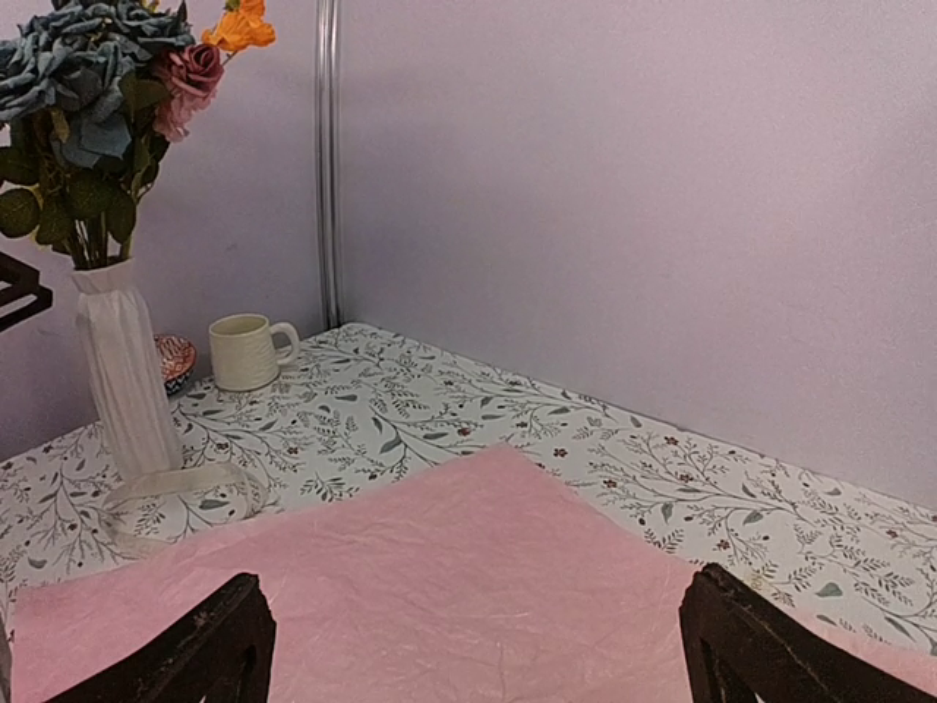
If the gripper moves 11 centimetres in the direction it points, is it still short of the pink paper @ (466, 582), or not? Reply YES or NO. Answer: YES
